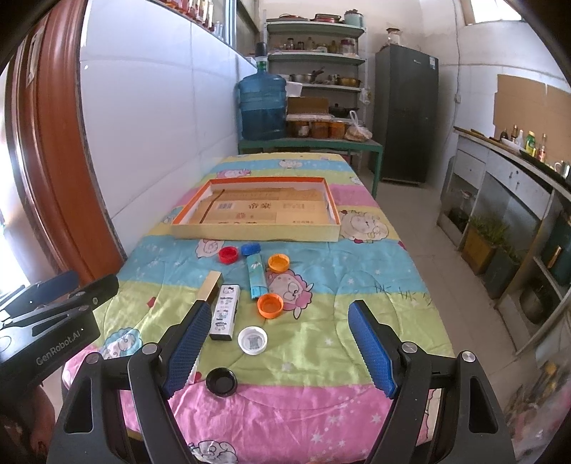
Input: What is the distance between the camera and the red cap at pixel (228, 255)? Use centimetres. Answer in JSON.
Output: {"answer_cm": 34.5}
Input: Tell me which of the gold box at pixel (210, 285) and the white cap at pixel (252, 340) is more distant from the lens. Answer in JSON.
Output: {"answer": "gold box"}
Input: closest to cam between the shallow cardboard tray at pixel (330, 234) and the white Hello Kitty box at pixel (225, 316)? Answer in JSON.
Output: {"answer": "white Hello Kitty box"}
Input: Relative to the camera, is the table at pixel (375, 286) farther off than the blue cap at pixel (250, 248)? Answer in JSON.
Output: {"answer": false}
